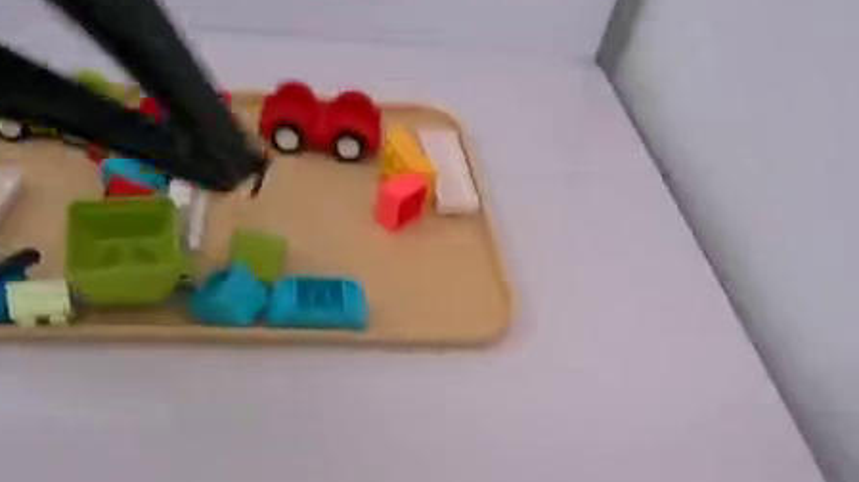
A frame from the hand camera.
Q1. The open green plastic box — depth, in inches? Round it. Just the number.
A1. 18

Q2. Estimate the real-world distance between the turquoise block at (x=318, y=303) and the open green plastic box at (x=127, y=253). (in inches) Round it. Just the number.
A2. 5

